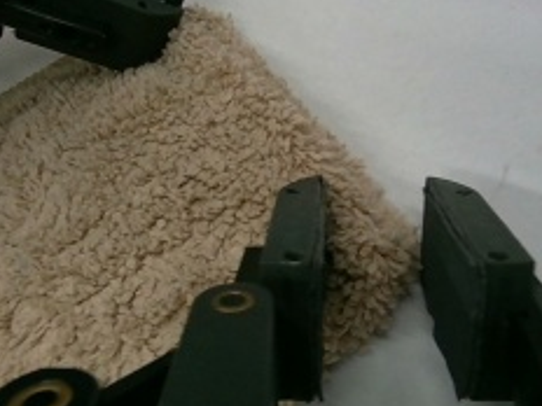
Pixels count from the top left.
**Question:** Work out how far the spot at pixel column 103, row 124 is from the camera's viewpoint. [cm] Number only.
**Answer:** 13.9

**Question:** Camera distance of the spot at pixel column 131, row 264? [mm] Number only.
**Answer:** 105

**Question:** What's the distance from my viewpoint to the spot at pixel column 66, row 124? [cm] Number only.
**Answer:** 14.7

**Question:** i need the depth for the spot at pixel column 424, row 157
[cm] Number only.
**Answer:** 12.0

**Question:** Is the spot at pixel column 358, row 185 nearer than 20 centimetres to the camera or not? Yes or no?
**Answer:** yes

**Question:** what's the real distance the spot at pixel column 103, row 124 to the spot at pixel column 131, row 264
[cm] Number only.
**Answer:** 5.0

